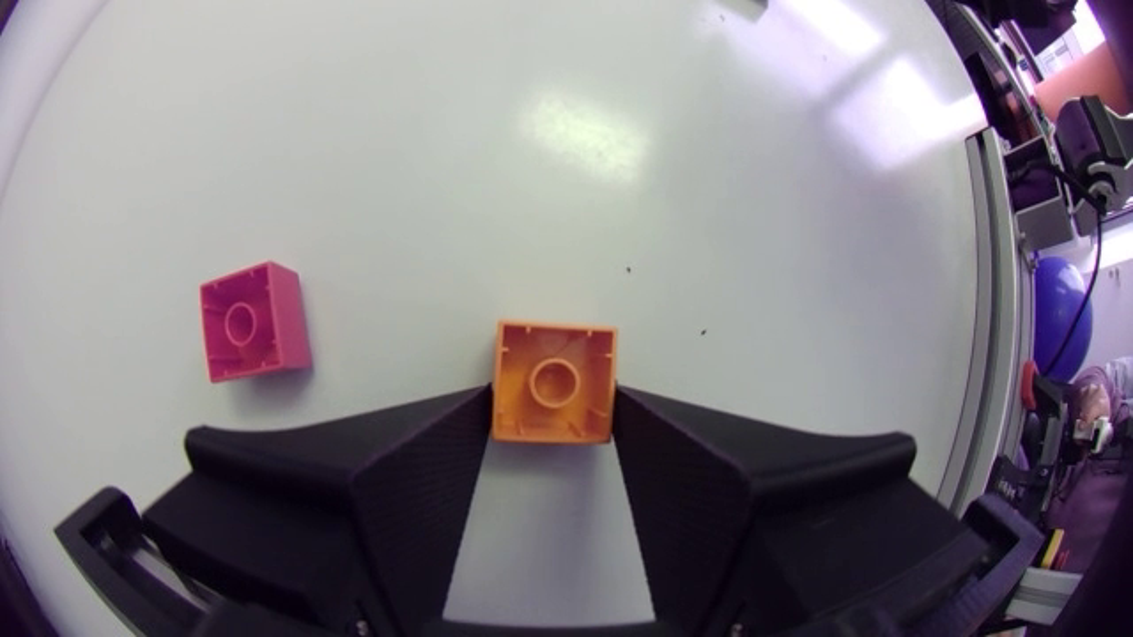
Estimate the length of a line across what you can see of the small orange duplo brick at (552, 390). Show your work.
Physical size ≈ 2.8 cm
Edges: (550, 443), (555, 327)
Size in pixels = √((555 − 550)² + (443 − 327)²) = 116 px
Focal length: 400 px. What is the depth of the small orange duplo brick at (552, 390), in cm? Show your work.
Distance = focal length × physical size ÷ size in pixels = 400 × 2.8 ÷ 116 = 9.7 cm
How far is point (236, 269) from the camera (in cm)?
11.6
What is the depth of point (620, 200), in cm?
13.6
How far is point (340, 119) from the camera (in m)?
0.129
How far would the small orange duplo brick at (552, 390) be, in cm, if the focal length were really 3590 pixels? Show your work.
Distance = focal length × physical size ÷ size in pixels = 3590 × 2.8 ÷ 116 = 86.7 cm
